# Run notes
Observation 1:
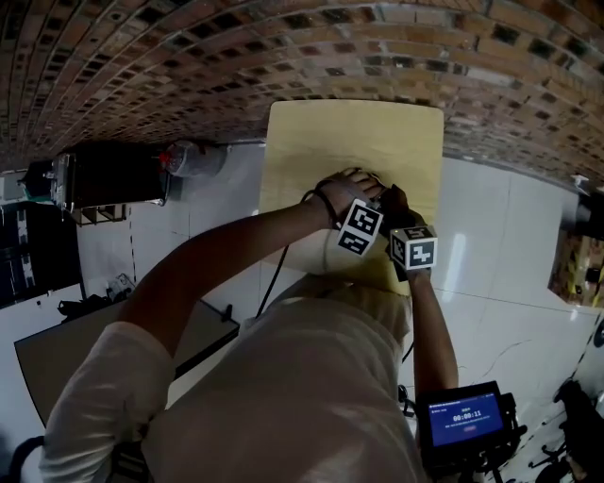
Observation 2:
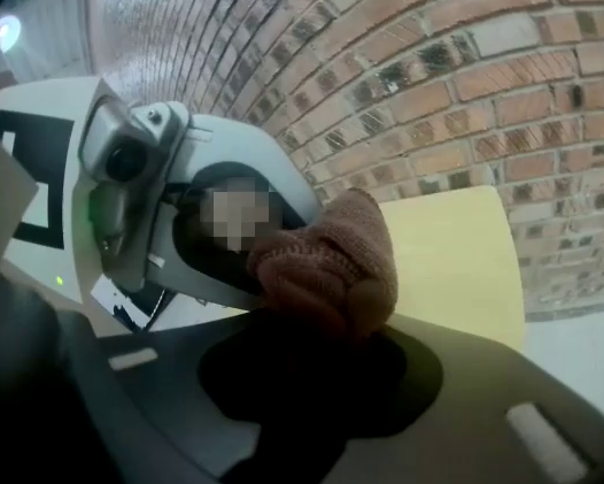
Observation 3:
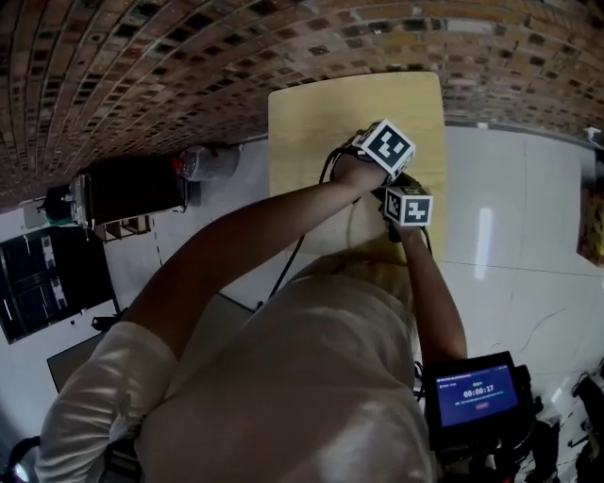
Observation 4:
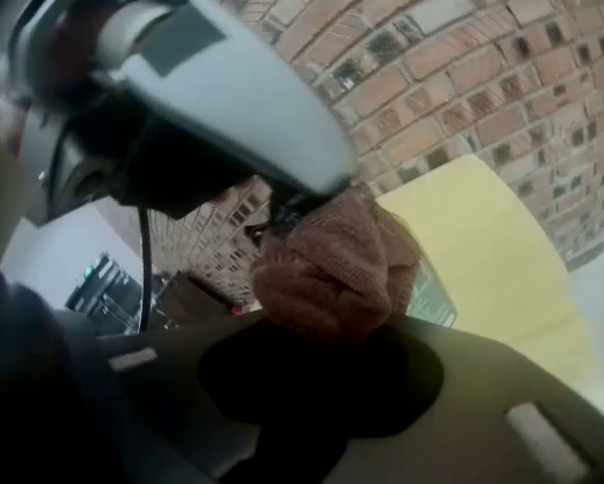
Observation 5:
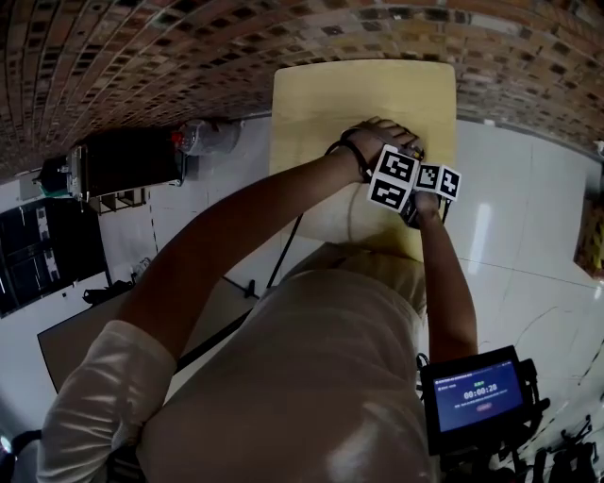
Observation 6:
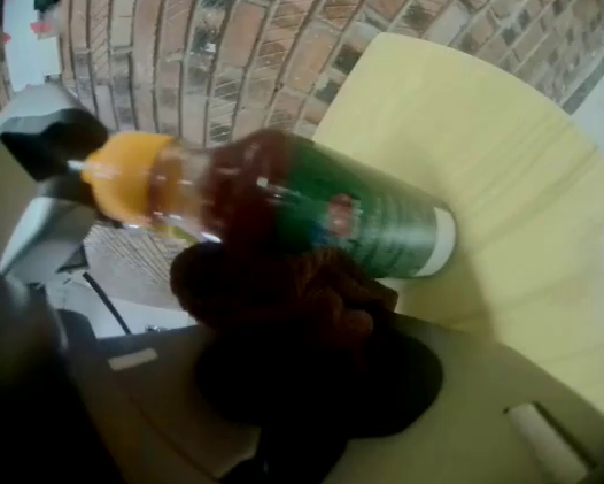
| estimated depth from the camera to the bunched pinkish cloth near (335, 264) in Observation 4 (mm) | 69 |
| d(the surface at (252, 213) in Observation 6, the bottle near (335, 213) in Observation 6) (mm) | 36 |
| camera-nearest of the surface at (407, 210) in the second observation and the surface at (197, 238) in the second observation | surface at (197, 238) in the second observation |
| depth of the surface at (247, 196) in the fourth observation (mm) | 559 |
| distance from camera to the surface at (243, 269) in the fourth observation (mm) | 1041 |
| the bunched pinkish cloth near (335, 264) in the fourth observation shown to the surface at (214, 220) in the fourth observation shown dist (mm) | 818 |
